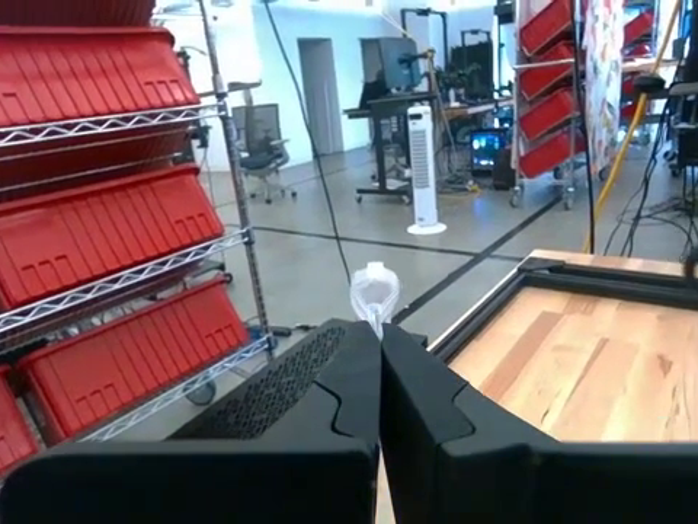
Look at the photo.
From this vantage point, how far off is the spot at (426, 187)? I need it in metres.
3.52
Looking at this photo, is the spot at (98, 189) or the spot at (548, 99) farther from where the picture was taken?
spot at (548, 99)
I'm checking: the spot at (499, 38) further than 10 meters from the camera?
no
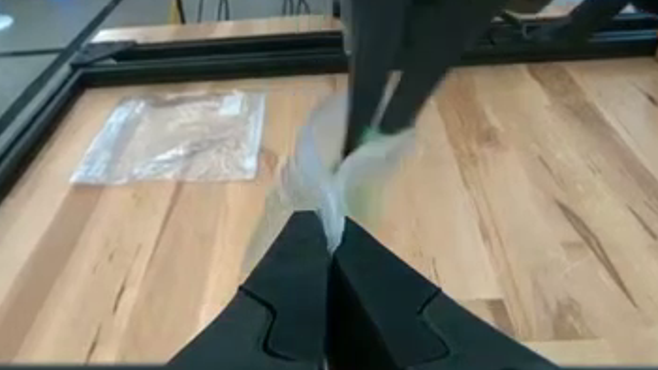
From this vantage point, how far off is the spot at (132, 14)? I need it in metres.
3.00
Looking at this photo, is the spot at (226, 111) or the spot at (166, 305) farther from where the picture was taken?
spot at (226, 111)
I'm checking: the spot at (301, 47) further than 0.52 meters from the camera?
yes
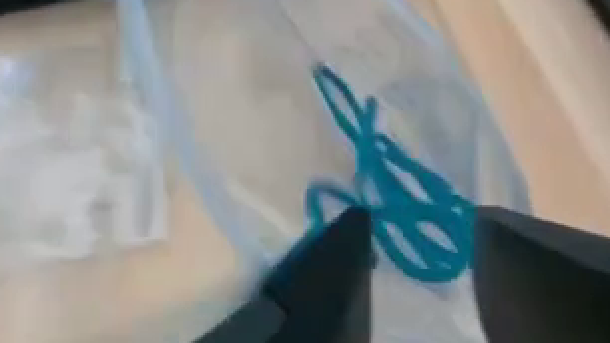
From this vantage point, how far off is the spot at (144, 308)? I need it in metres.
0.33
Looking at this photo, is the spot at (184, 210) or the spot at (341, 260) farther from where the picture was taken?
spot at (184, 210)
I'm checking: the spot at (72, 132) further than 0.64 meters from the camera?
no
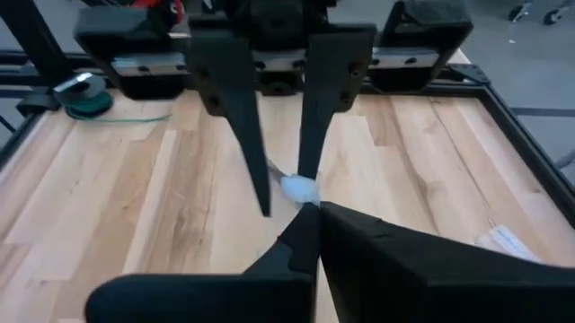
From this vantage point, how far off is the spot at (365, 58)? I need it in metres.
0.14
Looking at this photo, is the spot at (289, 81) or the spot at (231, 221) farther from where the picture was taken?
spot at (231, 221)
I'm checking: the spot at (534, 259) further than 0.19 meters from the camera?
yes
